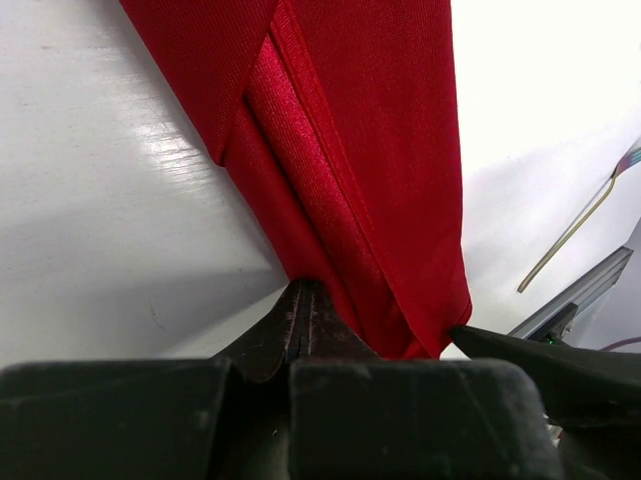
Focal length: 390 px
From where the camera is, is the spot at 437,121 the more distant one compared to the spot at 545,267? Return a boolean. false
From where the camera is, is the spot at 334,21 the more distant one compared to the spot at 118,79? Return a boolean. true
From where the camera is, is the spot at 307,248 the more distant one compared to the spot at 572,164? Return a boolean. false
